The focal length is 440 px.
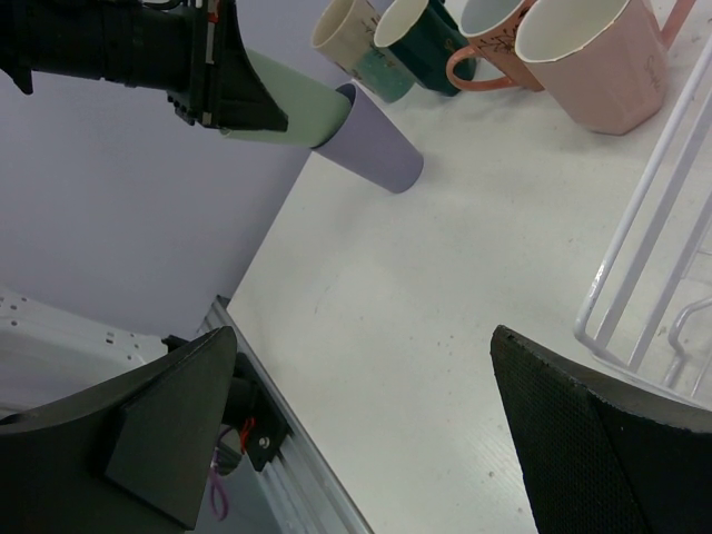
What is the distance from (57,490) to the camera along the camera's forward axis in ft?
0.21

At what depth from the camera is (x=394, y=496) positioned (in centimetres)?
39.2

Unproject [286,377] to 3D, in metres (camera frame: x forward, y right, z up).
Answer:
(0.585, -0.105, -0.139)

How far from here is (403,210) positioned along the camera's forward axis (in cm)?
53.6

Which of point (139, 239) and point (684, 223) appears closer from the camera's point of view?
point (684, 223)

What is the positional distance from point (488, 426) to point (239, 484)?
0.37 metres

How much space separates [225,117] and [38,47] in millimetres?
127

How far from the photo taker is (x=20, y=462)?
0.06 metres

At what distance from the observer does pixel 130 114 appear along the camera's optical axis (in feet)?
2.18

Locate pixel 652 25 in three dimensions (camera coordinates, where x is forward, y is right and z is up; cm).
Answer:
(29.4, 19.6, 16.9)

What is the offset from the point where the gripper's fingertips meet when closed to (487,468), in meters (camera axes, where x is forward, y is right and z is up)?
(0.191, 0.098, -0.135)

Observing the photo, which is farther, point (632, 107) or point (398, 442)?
point (398, 442)

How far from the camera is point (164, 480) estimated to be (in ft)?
0.32

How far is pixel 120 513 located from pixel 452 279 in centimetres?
38.4

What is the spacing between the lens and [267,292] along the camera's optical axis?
0.71 m

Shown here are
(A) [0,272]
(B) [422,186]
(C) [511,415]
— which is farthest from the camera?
(A) [0,272]

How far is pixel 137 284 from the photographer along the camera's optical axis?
0.75 m

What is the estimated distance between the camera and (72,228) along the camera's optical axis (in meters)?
0.68

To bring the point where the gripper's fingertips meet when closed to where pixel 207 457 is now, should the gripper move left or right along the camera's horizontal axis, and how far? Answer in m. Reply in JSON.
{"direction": "left", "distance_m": 0.043}

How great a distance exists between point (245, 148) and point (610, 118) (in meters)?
0.60

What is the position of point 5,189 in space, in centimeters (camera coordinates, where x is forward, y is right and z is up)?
(61.7, -51.4, 12.0)

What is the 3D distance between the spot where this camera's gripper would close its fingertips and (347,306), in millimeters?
399

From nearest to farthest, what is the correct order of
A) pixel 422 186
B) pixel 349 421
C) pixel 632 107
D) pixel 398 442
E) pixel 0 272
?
pixel 632 107
pixel 398 442
pixel 349 421
pixel 422 186
pixel 0 272

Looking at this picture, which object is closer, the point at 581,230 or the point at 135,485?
the point at 135,485

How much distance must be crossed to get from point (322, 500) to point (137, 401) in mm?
420

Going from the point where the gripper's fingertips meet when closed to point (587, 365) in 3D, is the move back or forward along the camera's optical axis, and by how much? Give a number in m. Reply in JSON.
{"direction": "forward", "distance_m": 0.166}

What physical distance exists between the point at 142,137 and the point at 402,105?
1.339 feet
